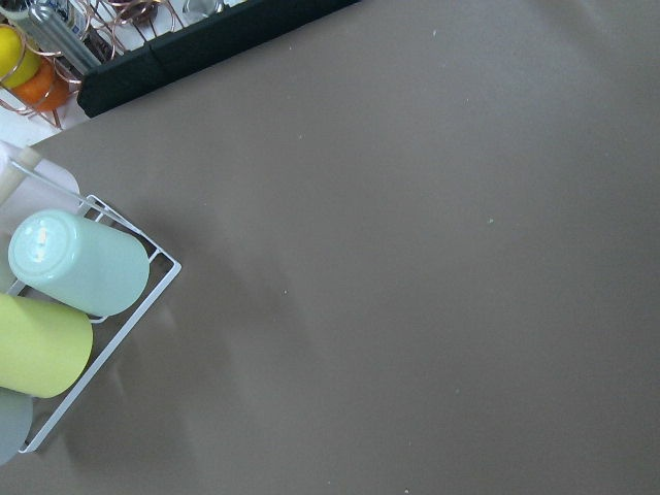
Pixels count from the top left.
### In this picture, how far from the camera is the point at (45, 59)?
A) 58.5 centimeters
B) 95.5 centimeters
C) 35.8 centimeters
A) 58.5 centimeters

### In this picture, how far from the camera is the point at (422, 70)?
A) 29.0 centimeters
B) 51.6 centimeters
B) 51.6 centimeters

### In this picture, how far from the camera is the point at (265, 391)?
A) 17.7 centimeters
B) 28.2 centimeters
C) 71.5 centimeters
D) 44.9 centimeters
D) 44.9 centimeters

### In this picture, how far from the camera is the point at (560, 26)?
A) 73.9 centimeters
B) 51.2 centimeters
B) 51.2 centimeters

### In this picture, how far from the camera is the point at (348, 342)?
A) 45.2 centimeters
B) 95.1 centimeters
A) 45.2 centimeters

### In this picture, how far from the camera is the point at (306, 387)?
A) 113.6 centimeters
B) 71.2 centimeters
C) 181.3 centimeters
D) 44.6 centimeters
D) 44.6 centimeters

